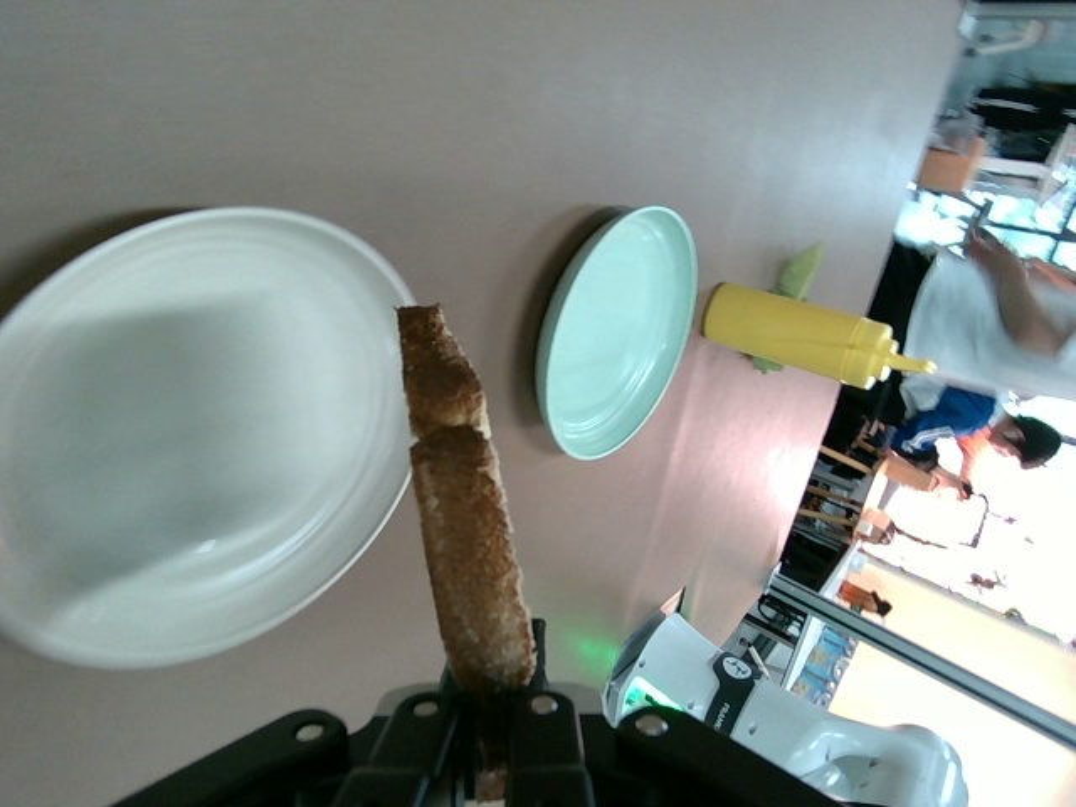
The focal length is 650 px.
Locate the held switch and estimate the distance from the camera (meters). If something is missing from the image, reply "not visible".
not visible
depth of the held slice
No need to be exact. If something is missing from the image, reply "not visible".
0.12 m
